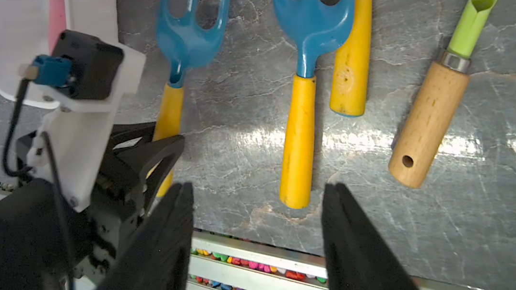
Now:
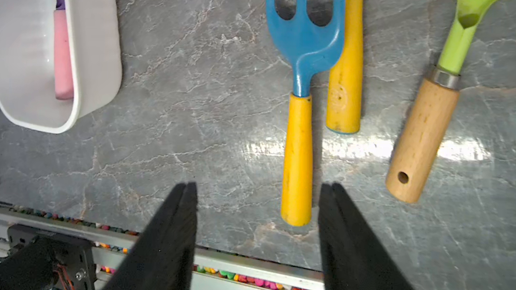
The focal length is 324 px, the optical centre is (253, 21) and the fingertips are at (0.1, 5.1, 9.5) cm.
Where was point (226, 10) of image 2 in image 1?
out of view
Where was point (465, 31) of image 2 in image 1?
[478, 15]
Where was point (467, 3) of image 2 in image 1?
out of view
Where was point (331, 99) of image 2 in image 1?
[337, 81]
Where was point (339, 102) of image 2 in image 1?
[344, 83]
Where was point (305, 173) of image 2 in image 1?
[306, 155]
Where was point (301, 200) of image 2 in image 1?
[300, 183]
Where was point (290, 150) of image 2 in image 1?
[292, 132]
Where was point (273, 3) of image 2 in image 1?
out of view
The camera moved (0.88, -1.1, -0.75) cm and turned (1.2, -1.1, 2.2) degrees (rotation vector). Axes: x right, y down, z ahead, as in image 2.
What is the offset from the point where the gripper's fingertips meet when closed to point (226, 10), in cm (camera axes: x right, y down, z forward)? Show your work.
In image 1: out of view, so can't triangulate
Depth by eye ≈ 29.8 cm
Right of the camera = (x - centre x) · depth / focal length = (226 - 253) · 29.8 / 324 = -2.5 cm
Down from the camera = (y - centre y) · depth / focal length = (10 - 21) · 29.8 / 324 = -1.0 cm
From the fingertips = (right, down, depth) - fingertips = (-2.5, -1.0, 29.8) - (0.1, 5.1, 9.5) = (-2.6, -6.1, 20.3) cm
If I closed now, would that point be between the fingertips? no
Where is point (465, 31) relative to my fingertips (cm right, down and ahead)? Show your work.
In image 1: (478, 15)
Lens distortion: small
Corrected for the turn = (478, 15) rotated by (-1.2, 1.1, -2.2) degrees = (487, 13)
Disparity in x = 487 - 465 = 22 px
Pixels from centre = 487 - 253 = 234 px
Depth = (focal length · move right - pixels from centre · move ahead) / disparity = (324 · 0.88 - 234 · (-0.75)) / 22 = (285.12 - (-175.5)) / 22 = 460.62 / 22 = 20.9 cm
Right of the camera = (x - centre x) · depth / focal length = (465 - 253) · 20.9 / 324 = 13.7 cm
Down from the camera = (y - centre y) · depth / focal length = (31 - 21) · 20.9 / 324 = 0.6 cm
From the fingertips = (right, down, depth) - fingertips = (13.7, 0.6, 20.9) - (0.1, 5.1, 9.5) = (13.6, -4.5, 11.4) cm
If I closed now, would that point be between the fingertips? no
